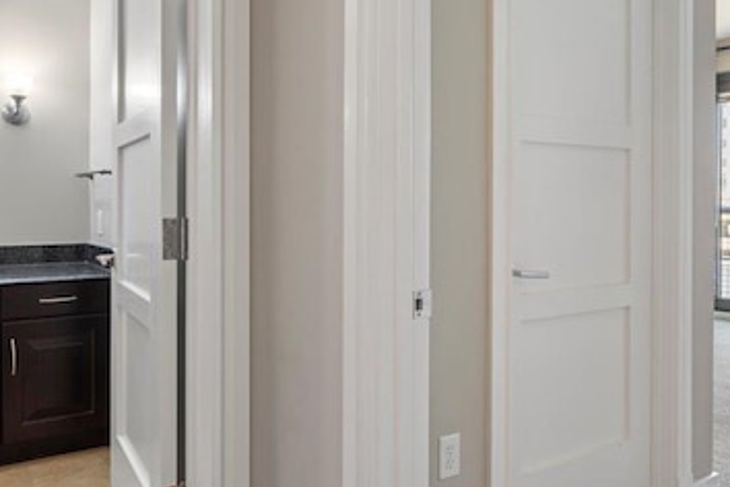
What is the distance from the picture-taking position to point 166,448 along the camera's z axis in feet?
5.90

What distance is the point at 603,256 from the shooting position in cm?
239

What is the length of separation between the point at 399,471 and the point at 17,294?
226 cm

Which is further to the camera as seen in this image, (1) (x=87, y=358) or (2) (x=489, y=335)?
(1) (x=87, y=358)

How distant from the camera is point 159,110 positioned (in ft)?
5.76

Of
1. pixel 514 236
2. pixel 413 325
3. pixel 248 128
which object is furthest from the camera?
pixel 514 236

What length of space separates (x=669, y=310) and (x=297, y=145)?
65.6 inches

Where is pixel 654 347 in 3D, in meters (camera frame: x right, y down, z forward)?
(1.10, 0.39, 2.54)

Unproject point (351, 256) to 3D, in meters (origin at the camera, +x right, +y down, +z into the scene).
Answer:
(-0.03, 0.03, 1.39)

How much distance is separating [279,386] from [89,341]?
184 cm

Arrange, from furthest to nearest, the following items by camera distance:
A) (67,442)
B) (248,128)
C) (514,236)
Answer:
1. (67,442)
2. (514,236)
3. (248,128)

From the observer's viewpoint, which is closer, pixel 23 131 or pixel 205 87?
pixel 205 87

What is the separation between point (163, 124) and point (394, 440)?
3.32 ft

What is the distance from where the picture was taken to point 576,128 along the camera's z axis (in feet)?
7.37

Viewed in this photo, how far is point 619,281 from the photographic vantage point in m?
2.44

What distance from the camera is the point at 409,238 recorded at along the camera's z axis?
1386 millimetres

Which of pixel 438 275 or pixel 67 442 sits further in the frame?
pixel 67 442

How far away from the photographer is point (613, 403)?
2461 millimetres

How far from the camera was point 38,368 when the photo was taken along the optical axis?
301cm

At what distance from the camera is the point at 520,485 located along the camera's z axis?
7.15 feet

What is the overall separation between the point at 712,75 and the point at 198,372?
2.22 meters

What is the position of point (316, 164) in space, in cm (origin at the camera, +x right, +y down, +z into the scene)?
(-11, -18, 149)

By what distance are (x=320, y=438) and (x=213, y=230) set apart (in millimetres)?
564
